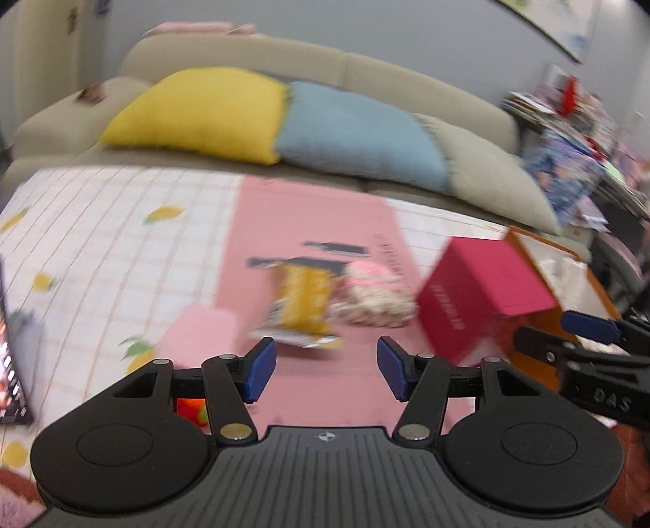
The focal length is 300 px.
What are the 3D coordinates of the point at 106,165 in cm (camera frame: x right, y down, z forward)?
(-47.0, -22.6, 49.5)

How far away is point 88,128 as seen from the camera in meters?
0.568

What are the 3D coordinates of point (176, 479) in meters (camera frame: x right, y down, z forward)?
(-0.028, 0.039, 0.042)

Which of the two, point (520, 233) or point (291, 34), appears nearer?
point (520, 233)

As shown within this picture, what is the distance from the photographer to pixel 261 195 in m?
0.501

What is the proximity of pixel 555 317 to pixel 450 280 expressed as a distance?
14.9 cm

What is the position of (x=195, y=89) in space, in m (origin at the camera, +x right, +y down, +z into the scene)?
(-0.306, -0.423, 0.566)

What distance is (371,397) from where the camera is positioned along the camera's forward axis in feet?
0.928

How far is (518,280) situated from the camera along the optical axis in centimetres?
28.5

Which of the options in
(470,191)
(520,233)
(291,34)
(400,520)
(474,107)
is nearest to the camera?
(400,520)

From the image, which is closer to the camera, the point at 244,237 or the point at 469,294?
the point at 469,294

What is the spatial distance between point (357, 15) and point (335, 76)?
14.94 inches

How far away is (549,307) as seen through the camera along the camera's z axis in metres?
0.268

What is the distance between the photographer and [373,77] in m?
1.076

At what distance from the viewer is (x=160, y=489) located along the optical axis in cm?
3.8

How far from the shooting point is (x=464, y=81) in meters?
1.228

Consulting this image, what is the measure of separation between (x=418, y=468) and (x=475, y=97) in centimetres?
162.2

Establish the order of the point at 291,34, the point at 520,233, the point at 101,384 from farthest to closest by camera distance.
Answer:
the point at 291,34
the point at 520,233
the point at 101,384

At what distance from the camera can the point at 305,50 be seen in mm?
1005

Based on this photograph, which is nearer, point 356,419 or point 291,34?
point 356,419

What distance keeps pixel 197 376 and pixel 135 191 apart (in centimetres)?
48.0

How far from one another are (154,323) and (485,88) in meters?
1.754

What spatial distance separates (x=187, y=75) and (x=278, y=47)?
55.2cm
